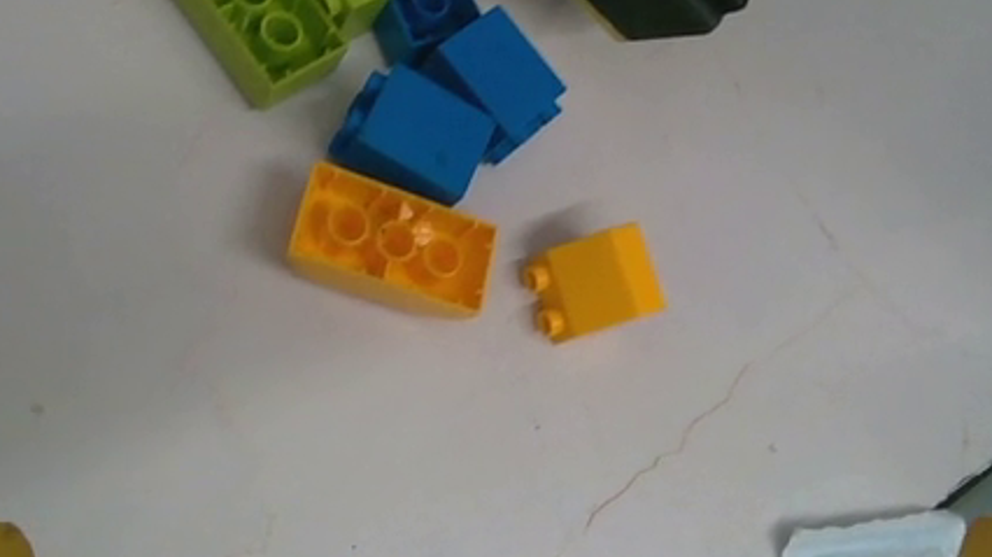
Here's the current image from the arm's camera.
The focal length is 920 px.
Question: In the camera image, which way does the gripper travel when it goes straight from the lime green brick at [268, 29] over to the yellow brick at [594, 285]: left or right?
Answer: right

Question: In this photo, which edge of the blue brick at [413, 134] faces toward the yellow brick at [594, 285]: right or left?
Answer: right

Question: With y measured downward from the top of the image, whose center has the lower y number, the lime green brick at [268, 29] or the yellow brick at [594, 285]?
Answer: the lime green brick

